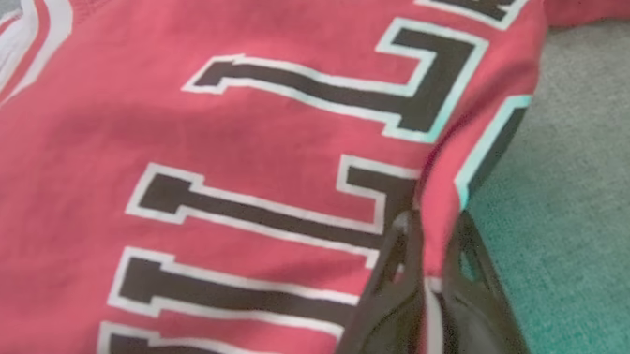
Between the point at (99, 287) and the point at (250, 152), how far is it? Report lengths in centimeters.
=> Roughly 4.0 centimeters
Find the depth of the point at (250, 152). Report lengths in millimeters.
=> Roughly 106 millimeters
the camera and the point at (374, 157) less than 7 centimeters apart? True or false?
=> False
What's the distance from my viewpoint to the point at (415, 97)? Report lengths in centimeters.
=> Roughly 9.7 centimeters
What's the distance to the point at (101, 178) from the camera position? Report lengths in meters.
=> Roughly 0.112 meters
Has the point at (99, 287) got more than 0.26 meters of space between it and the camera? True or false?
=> False
